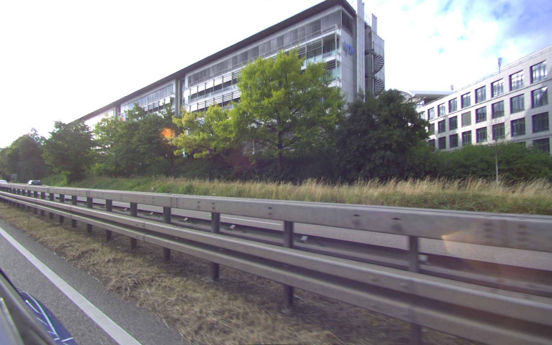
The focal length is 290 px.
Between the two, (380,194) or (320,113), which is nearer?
(380,194)

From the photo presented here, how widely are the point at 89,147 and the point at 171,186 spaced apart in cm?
3148

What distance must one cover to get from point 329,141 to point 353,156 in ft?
17.0

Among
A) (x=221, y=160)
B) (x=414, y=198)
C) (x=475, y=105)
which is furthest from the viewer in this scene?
(x=475, y=105)

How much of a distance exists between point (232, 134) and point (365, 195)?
18904 millimetres

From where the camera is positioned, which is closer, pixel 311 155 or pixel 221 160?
pixel 311 155

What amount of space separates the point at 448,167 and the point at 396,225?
1557cm

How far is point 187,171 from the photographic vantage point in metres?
39.1

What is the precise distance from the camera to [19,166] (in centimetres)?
7609

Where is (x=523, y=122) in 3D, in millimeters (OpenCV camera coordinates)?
(37591, -7152, 42858)

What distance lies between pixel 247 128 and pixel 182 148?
13.0 meters

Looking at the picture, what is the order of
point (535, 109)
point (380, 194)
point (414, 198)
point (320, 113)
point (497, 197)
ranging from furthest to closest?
point (535, 109), point (320, 113), point (380, 194), point (414, 198), point (497, 197)

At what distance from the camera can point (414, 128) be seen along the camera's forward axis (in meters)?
23.1

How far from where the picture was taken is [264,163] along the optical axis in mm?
29440

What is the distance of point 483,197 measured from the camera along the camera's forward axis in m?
12.6

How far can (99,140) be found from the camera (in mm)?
54624

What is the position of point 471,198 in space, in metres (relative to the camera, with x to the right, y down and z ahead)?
(8.90, 1.15, 12.75)

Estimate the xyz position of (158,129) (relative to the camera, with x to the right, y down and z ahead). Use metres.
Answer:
(-16.48, -5.92, 41.64)

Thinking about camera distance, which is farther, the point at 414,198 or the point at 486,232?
the point at 414,198

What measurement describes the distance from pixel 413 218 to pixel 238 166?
69.0 ft

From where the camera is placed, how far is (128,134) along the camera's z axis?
4682 centimetres

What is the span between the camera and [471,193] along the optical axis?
1342cm

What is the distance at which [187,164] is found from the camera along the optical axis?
39925mm
